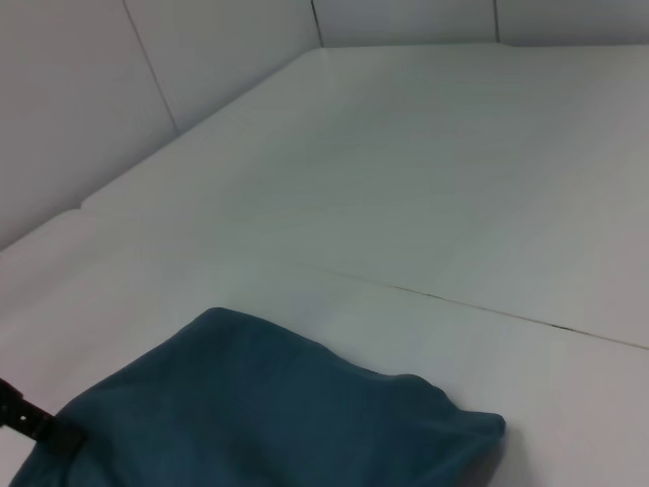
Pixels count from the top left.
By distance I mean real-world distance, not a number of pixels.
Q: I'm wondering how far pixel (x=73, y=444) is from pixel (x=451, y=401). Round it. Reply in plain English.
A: About 12 inches, straight-line.
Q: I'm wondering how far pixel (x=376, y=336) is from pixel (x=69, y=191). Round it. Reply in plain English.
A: About 23 inches, straight-line.
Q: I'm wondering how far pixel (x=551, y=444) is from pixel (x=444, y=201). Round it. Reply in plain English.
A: About 13 inches, straight-line.
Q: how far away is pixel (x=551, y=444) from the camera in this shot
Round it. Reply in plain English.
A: Close to 16 inches.
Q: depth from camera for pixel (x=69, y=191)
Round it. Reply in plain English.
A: 35 inches, roughly.
